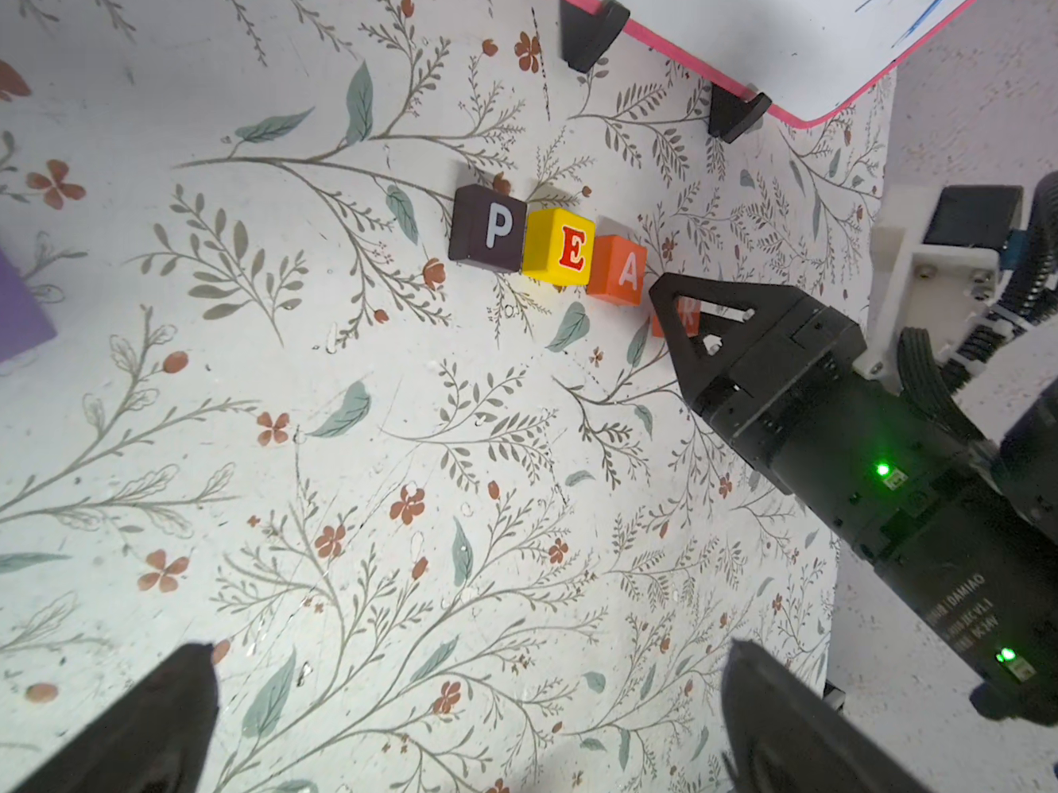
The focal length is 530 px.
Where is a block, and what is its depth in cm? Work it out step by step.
Pixel: (490, 215)
Endpoints: (452, 224), (524, 232)
Size in the image = √((524 - 452)² + (232 - 224)²) = 72 px
True size ≈ 3.2 cm
Depth = focal length × true size / size in the image = 530 × 3.2 / 72 = 23.6 cm
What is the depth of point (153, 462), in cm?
17.3
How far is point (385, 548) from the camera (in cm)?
23.1
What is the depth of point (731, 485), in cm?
42.6
